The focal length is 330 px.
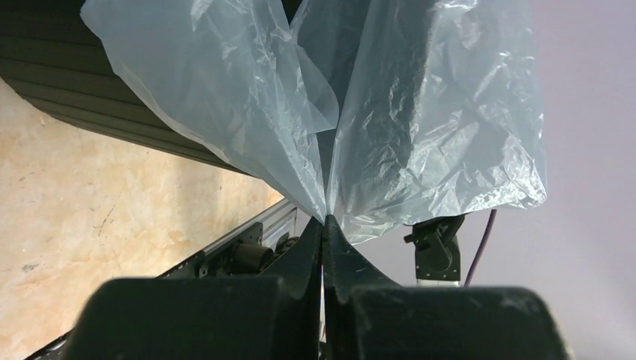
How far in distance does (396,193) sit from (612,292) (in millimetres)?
779

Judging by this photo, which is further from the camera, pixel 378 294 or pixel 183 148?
pixel 183 148

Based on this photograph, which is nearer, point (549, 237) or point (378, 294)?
point (378, 294)

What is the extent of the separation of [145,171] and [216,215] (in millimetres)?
166

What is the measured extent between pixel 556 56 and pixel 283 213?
64.7cm

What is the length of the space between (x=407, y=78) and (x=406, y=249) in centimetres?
67.6

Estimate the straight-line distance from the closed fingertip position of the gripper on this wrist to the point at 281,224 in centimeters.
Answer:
64.2

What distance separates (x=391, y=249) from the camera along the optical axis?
79.3cm

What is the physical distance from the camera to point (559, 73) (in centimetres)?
61.5

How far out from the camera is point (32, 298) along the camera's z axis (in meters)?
0.261

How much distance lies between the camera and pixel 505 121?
16.4cm

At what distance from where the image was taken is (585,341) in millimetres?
685

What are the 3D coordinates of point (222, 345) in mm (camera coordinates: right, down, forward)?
(-9, 15, 30)

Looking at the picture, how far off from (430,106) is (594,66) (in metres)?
0.654

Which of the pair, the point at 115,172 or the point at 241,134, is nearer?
the point at 241,134

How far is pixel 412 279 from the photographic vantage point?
77.7 cm

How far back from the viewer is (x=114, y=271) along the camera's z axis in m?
0.333

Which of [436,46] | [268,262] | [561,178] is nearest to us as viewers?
[436,46]

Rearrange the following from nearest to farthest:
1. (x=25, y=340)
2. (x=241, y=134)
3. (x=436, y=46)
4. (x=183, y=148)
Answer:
(x=241, y=134) < (x=436, y=46) < (x=183, y=148) < (x=25, y=340)

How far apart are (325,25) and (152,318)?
17.1 centimetres

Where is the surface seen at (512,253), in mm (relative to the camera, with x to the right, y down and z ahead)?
(413, 160, 702)

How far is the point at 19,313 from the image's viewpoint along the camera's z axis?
0.254 metres

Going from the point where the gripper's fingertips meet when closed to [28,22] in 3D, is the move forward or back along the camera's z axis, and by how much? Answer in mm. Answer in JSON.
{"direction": "forward", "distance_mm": 28}

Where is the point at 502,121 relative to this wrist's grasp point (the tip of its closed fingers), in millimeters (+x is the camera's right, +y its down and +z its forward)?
(92, -49, 15)

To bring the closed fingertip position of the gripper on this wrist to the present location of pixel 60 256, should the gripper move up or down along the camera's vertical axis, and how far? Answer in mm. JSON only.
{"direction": "down", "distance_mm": 47}

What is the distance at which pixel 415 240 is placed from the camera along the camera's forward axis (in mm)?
423

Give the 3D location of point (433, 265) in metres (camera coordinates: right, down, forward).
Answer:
(0.141, 0.110, 0.416)
